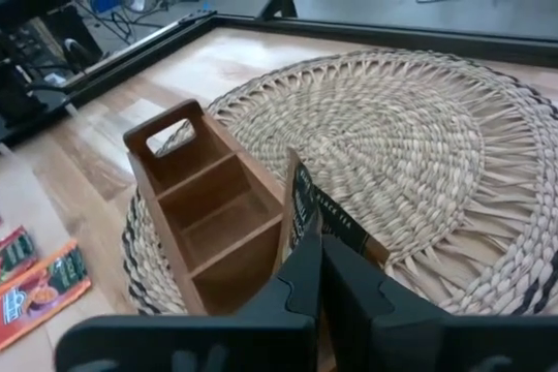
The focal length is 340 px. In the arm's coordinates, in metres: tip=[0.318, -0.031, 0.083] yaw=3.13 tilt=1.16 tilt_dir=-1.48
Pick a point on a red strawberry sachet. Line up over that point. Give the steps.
Red strawberry sachet: at (7, 259)
Going straight down, the gripper lands at: (351, 352)
Offset right in the image ≈ -0.302 m
Offset up in the image ≈ 0.107 m
Image right, in the arm's axes = (cos(yaw), sin(yaw)) = (cos(3.13), sin(3.13)) = (-1.000, 0.012)
Image up, in the arm's axes = (-sin(yaw), cos(yaw)) = (-0.012, -1.000)
Move = offset right × image right + offset up × image up = -0.302 × (-1.000, 0.012) + 0.107 × (-0.012, -1.000) = (0.301, -0.111) m
New position = tip + move = (0.318, -0.031) + (0.301, -0.111) = (0.619, -0.142) m
Length of the move = √(0.301² + (-0.111)²) = 0.321 m
Already lined up (within 0.02 m)? 0.321 ≥ 0.02, so no
